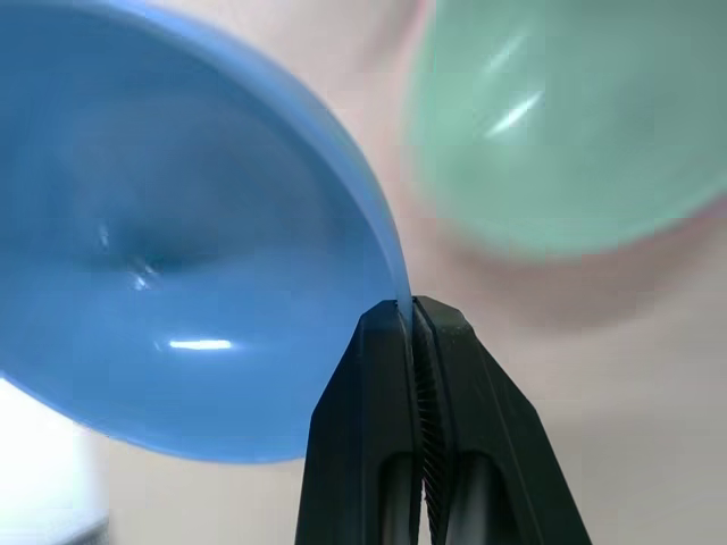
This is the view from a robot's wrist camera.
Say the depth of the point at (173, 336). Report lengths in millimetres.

159 millimetres.

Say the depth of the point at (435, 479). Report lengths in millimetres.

68 millimetres.

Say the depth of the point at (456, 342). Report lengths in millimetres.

75 millimetres.

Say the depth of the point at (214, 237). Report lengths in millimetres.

140 millimetres.

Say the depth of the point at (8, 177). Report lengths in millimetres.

130 millimetres.

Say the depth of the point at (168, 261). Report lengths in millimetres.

151 millimetres.

